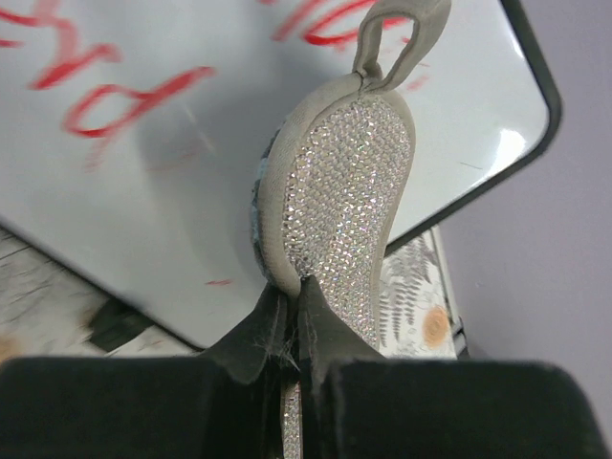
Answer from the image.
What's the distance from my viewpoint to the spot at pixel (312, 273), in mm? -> 143 millimetres
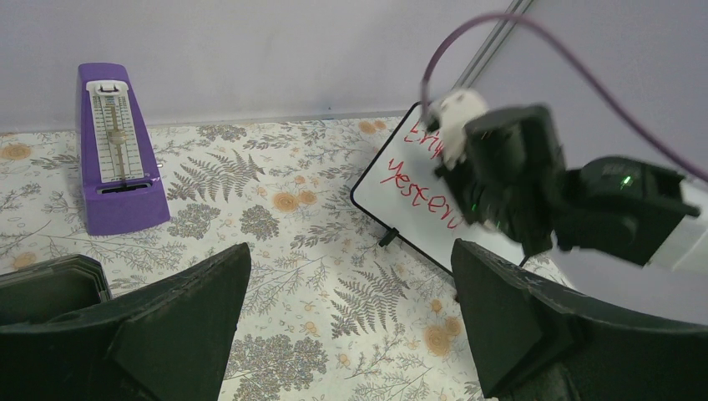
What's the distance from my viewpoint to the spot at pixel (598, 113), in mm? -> 691 millimetres
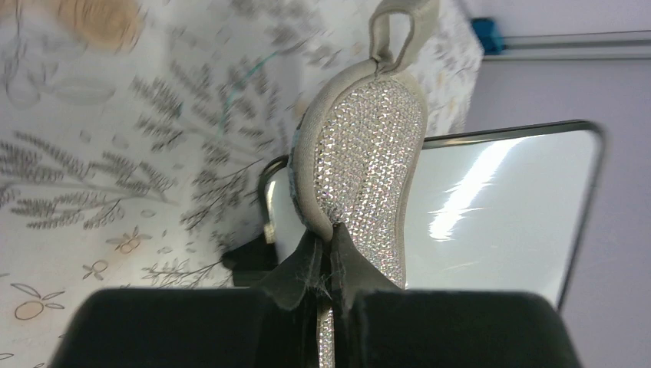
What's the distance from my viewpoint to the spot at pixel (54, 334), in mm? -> 142 millimetres
